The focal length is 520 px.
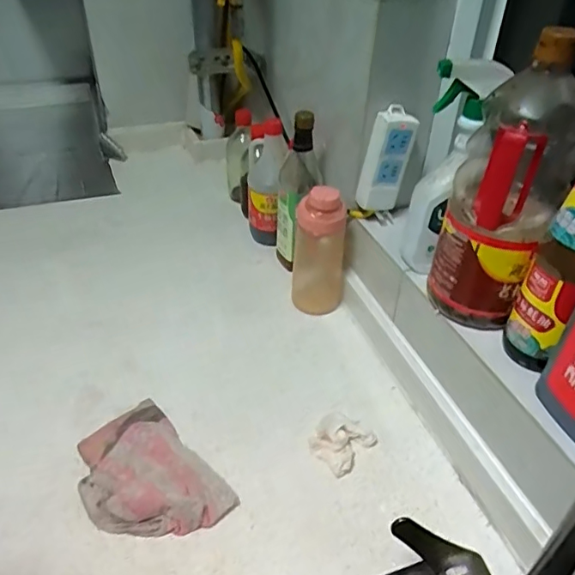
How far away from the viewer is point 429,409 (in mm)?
715

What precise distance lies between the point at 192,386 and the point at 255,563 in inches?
9.26

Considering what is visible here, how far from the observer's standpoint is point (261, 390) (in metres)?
0.673

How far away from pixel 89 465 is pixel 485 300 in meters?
0.466

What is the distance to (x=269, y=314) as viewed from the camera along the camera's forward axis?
30.97 inches

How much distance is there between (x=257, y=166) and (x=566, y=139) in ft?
1.845

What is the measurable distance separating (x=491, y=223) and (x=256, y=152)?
1.744 feet

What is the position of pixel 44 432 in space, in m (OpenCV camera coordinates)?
(-0.285, 0.169, 0.607)

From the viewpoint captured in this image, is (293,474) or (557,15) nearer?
(293,474)

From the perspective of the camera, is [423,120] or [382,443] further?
[423,120]

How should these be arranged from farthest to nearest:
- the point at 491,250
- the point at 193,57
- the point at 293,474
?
the point at 193,57, the point at 293,474, the point at 491,250

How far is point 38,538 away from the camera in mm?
499

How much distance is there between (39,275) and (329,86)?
25.61 inches

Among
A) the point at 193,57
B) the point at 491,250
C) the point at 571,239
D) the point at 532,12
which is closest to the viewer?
the point at 571,239

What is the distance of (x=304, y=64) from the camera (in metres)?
1.020

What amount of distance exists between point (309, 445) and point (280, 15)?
76.4 cm

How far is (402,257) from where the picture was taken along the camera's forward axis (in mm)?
674

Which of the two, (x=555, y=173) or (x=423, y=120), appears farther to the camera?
(x=423, y=120)

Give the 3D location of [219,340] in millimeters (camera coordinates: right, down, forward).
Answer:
(-98, 76, 742)

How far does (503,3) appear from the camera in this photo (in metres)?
0.613

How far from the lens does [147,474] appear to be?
543 mm

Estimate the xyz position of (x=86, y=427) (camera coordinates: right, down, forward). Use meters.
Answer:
(-0.234, 0.163, 0.602)

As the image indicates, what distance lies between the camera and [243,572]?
0.487 meters
